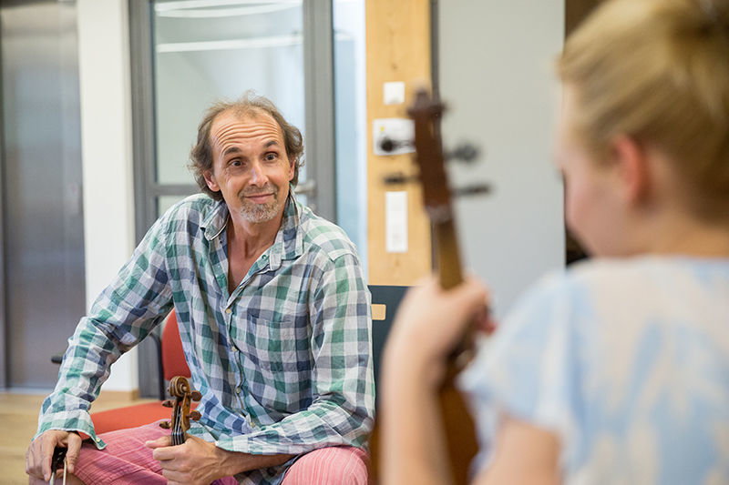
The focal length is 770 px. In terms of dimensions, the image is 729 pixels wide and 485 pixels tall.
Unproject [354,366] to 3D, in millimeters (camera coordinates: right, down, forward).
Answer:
(-23, 266, 1660)

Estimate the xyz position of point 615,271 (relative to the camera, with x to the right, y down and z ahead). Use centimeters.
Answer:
(20, 2, 61)

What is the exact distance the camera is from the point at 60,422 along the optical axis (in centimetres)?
171

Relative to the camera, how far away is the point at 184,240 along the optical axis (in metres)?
1.90

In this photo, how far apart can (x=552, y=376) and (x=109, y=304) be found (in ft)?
5.03

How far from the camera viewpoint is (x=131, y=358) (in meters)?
4.24

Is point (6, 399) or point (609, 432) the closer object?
point (609, 432)

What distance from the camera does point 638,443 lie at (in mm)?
591

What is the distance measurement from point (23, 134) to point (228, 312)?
332cm

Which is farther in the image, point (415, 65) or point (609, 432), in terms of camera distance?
point (415, 65)

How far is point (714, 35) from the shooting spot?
64 centimetres

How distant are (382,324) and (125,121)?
8.83 feet

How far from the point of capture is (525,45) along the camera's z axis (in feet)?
11.6

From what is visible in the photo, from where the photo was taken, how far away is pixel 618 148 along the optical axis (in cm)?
65

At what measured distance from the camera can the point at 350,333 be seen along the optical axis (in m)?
1.67

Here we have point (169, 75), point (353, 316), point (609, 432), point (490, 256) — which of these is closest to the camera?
point (609, 432)

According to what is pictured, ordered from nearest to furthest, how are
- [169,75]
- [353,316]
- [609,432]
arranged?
[609,432] → [353,316] → [169,75]

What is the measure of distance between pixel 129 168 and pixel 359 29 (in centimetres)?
149

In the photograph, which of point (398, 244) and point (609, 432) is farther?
point (398, 244)

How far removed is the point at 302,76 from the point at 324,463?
2766 mm

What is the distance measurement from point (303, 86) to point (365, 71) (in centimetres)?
40

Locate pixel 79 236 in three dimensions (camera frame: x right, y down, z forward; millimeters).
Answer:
(-1639, -37, 4449)

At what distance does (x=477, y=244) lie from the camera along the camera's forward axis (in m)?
3.62
